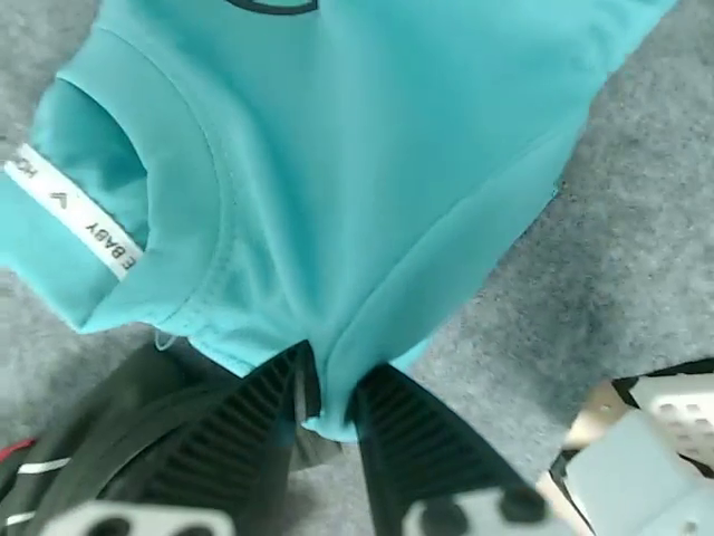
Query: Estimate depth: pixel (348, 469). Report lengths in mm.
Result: 256 mm
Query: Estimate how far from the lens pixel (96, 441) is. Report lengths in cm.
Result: 20.2 cm
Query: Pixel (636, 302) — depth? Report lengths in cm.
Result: 21.6 cm
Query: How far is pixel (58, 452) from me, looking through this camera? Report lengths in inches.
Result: 8.5 in
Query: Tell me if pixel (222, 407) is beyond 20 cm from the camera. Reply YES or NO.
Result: NO
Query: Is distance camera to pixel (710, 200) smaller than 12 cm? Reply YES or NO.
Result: NO
